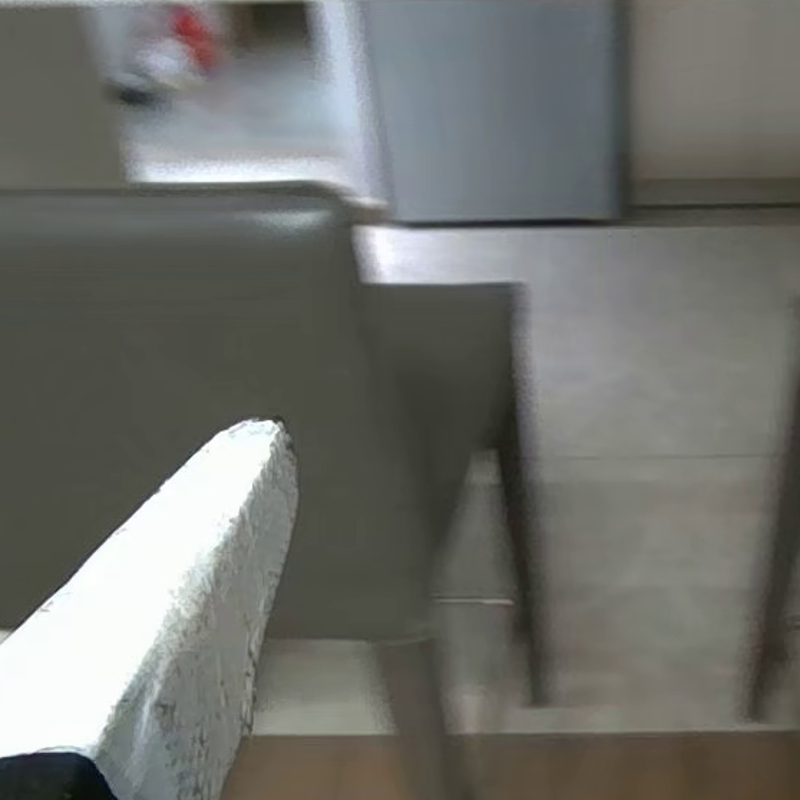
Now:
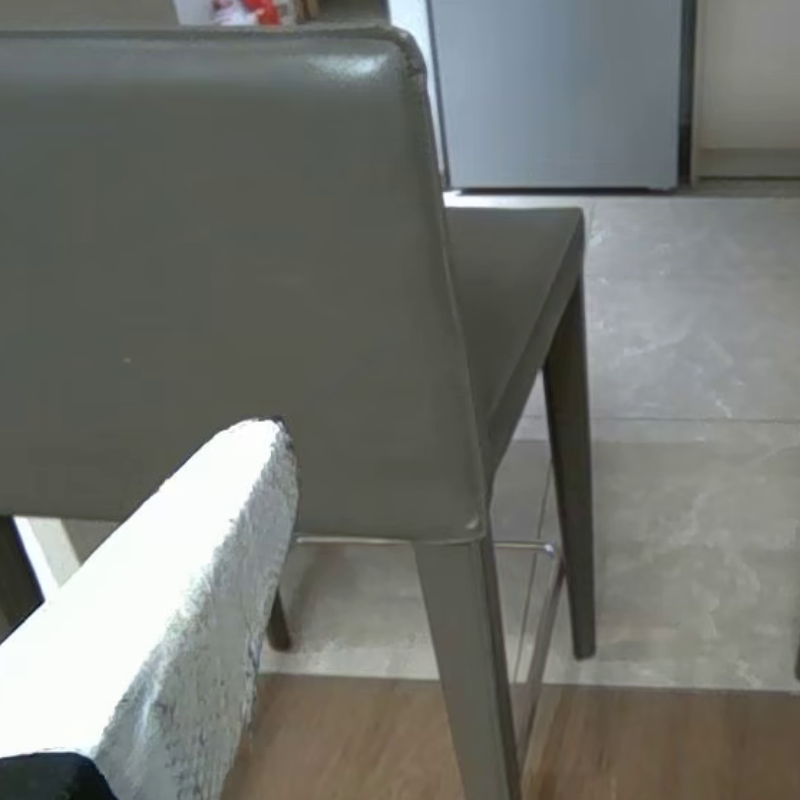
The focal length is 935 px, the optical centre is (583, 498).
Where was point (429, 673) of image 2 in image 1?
[384, 728]
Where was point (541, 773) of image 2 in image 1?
out of view
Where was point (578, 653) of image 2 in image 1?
[532, 701]
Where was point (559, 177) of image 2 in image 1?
[499, 210]
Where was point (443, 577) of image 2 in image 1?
[397, 672]
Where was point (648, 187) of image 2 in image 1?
[586, 218]
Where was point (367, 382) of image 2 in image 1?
[317, 500]
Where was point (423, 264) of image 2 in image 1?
[368, 394]
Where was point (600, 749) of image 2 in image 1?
[557, 798]
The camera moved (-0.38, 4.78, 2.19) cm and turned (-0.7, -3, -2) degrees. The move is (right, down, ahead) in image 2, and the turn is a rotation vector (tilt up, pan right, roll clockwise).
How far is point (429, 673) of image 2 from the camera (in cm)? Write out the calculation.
In image 1: (384, 728)
Lens distortion: small
Corrected for the turn = (384, 728) rotated by (0.7, 3, 2) degrees = (428, 708)
Disparity in y = 708 - 673 = 35 px
Pixels from centre = 708 - 498 = 210 px
Depth = (focal length × move down - pixels from centre × move ahead) / disparity = (935 × 4.78 - 210 × 2.19) / 35 = (4469.3 - 459.9) / 35 = 4009.4 / 35 = 114.6 cm
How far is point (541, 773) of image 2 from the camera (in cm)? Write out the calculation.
In image 1: out of view, so can't triangulate
Depth by eye ≈ 103.9 cm
